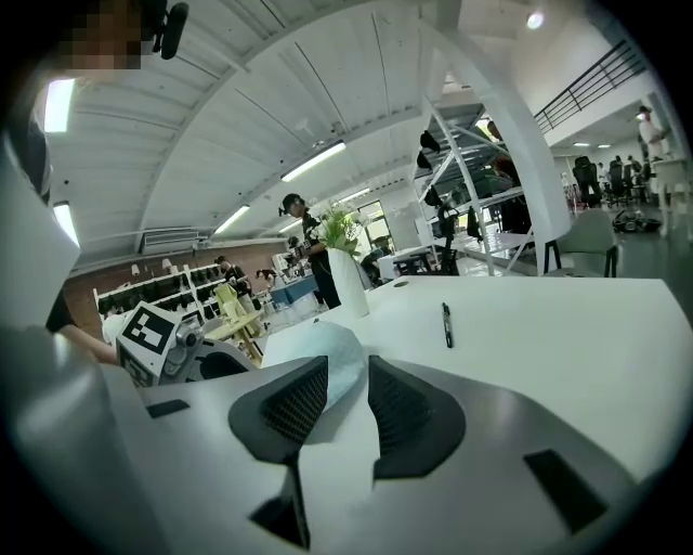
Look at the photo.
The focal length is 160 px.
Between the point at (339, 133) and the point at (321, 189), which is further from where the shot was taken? point at (321, 189)
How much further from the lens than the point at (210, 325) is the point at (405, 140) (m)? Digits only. 1.37
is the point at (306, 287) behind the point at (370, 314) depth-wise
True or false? true
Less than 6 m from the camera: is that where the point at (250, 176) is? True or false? true
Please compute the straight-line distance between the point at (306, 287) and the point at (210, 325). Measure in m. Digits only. 1.51
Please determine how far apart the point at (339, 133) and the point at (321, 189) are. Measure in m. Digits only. 1.95
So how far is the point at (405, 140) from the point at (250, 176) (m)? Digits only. 3.25
